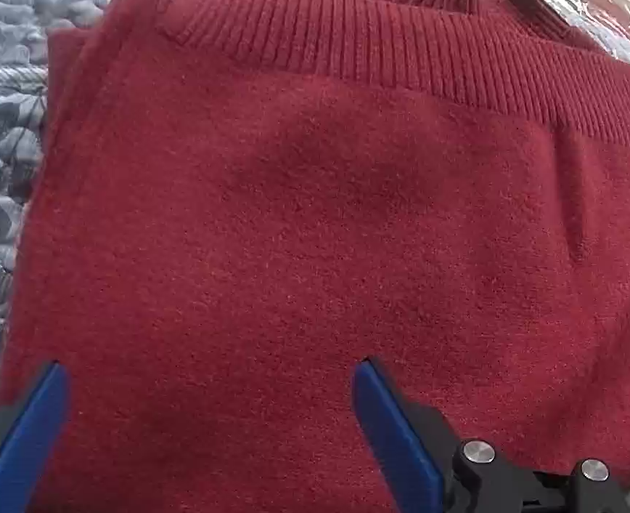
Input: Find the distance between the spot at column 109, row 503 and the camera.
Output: roughly 12.1 centimetres
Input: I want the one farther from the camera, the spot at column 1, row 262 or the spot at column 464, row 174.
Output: the spot at column 464, row 174
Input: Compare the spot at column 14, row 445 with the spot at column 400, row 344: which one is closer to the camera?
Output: the spot at column 14, row 445
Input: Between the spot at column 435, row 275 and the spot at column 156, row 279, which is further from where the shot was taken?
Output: the spot at column 435, row 275
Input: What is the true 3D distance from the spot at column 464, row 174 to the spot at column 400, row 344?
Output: roughly 8.7 centimetres
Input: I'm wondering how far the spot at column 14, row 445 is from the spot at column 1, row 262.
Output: roughly 12.9 centimetres
